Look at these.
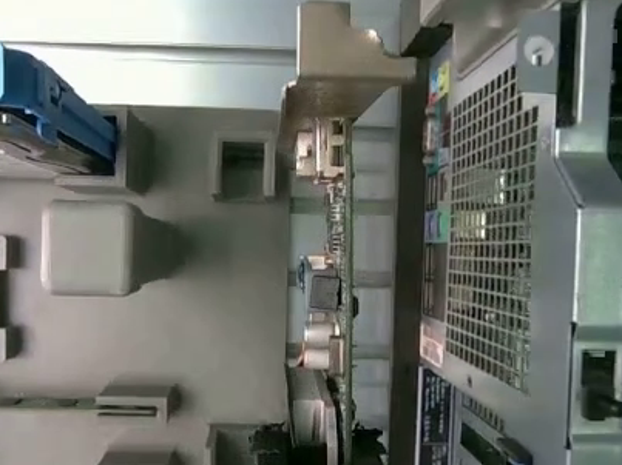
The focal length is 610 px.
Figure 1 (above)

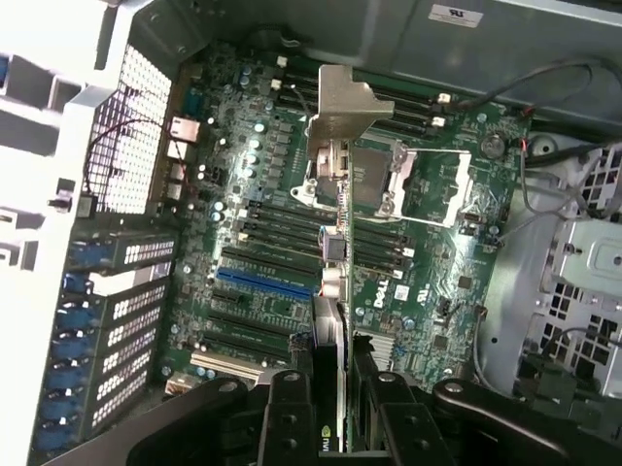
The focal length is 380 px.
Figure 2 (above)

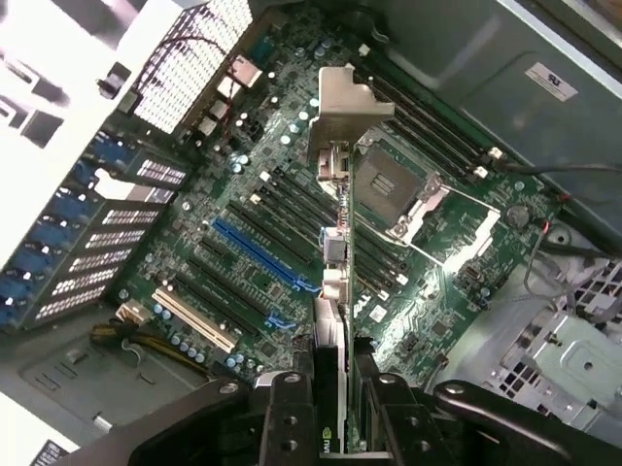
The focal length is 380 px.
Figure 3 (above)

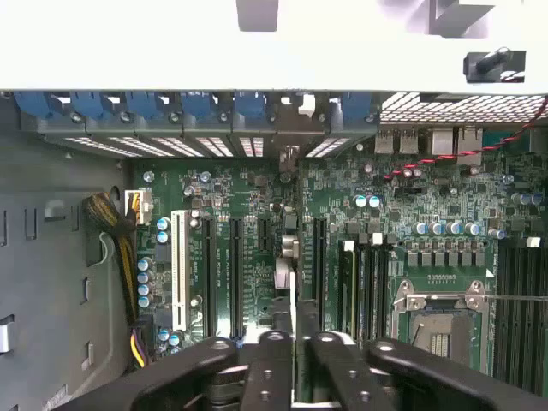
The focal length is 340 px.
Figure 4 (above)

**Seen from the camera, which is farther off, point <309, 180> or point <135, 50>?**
point <309, 180>

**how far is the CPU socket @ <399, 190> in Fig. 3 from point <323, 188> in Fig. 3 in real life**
6.7 cm

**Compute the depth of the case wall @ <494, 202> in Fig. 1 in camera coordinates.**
23.1 cm

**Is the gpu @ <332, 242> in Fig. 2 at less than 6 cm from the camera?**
no

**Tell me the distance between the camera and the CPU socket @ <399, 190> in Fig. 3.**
34.1 cm

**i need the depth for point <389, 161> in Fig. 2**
34.1 cm

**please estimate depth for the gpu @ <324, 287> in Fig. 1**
15.0 cm

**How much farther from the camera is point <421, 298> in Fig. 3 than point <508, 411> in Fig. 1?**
14.1 cm

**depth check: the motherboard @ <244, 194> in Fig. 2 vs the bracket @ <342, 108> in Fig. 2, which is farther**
the motherboard

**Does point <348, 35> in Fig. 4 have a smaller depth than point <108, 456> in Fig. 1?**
yes

